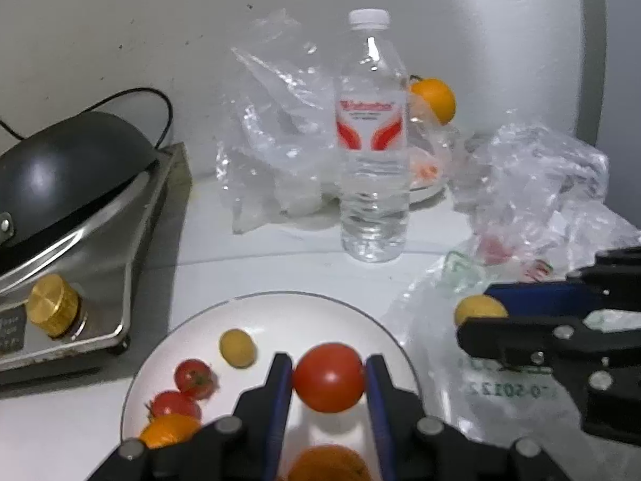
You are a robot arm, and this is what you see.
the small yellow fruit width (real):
24 mm
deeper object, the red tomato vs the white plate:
The white plate
